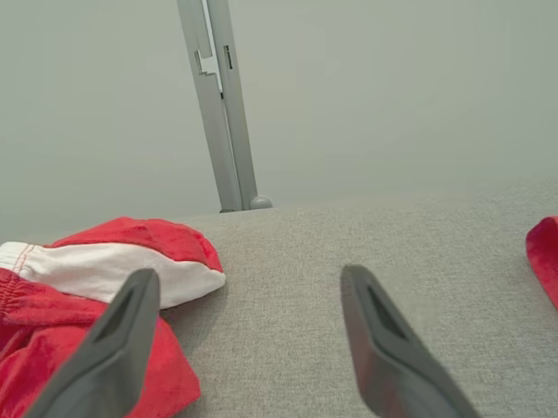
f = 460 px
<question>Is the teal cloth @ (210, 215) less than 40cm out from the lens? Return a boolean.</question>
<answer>not in frame</answer>
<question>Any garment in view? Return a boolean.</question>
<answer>true</answer>
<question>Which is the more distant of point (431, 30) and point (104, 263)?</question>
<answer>point (431, 30)</answer>
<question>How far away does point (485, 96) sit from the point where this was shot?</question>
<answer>roughly 76.3cm</answer>
